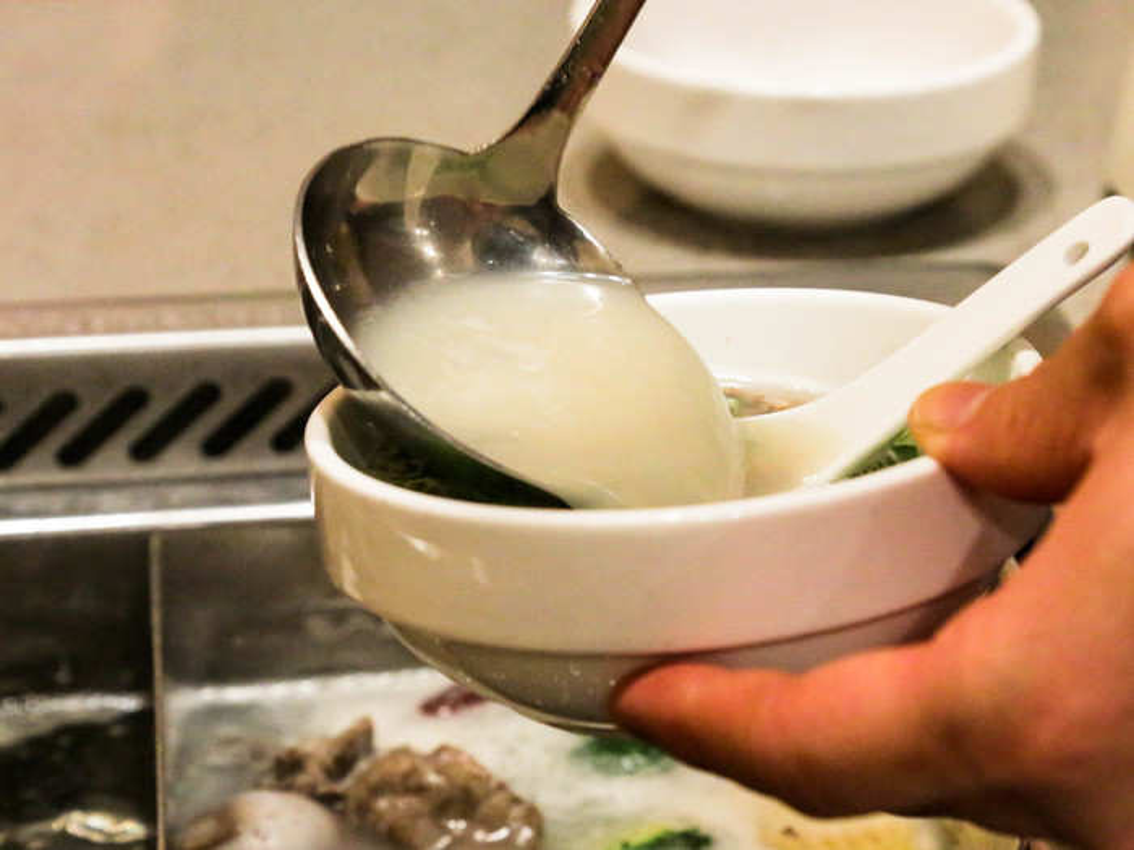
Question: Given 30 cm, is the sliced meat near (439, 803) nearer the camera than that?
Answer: no

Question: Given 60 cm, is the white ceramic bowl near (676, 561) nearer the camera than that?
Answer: yes

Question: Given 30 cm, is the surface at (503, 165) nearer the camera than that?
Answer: no

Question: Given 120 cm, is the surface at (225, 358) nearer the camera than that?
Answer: yes

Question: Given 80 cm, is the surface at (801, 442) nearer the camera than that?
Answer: yes

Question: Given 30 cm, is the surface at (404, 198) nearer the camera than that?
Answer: no

